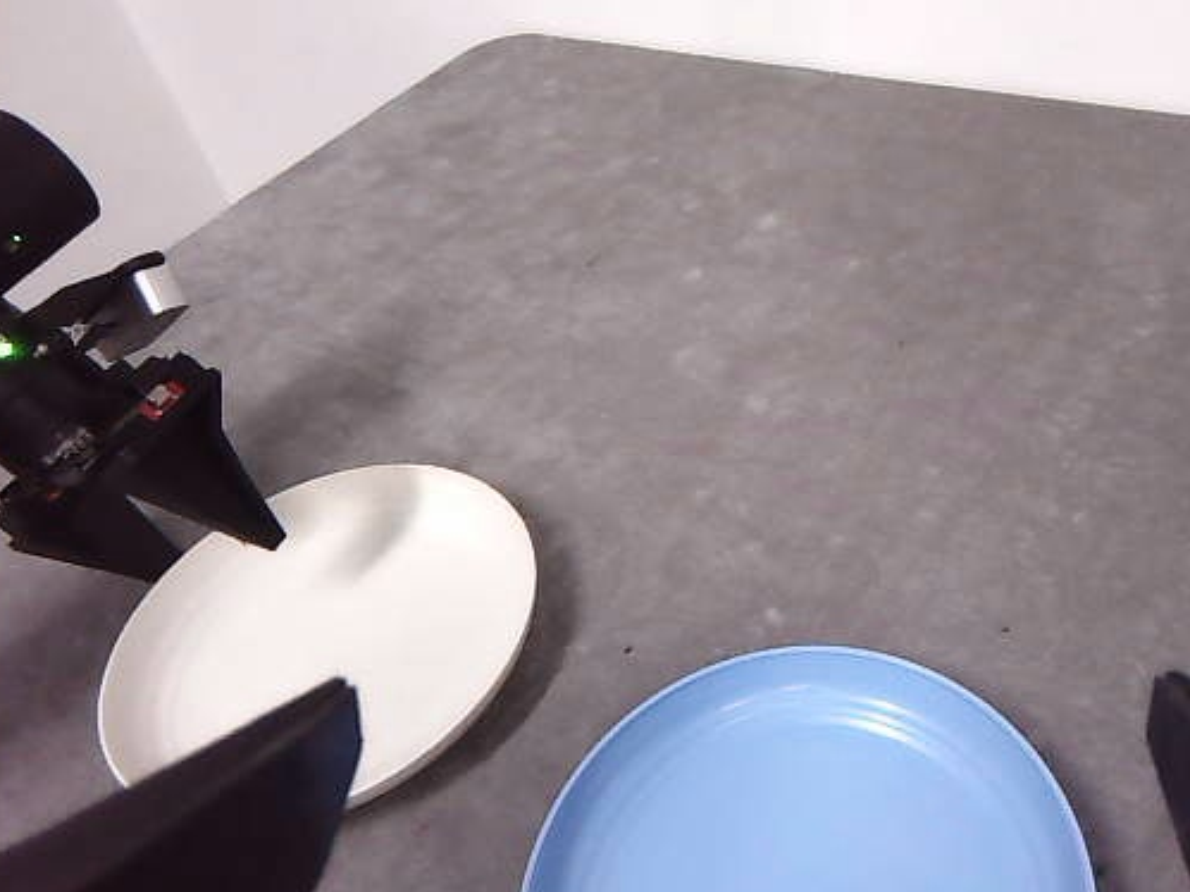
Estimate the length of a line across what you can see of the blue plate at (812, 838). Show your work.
True size ≈ 19.2 cm
Edges: (540, 837), (1079, 837)
Size in the image = 1079 - 540 = 539 px
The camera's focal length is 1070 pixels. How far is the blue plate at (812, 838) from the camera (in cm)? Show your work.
Depth = focal length · true size / size in the image = 1070 · 19.2 / 539 = 38.1 cm
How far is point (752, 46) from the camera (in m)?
0.890
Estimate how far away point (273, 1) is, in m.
1.154
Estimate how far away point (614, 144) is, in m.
0.828
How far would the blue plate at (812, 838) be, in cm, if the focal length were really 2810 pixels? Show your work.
Depth = focal length · true size / size in the image = 2810 · 19.2 / 539 = 100.1 cm
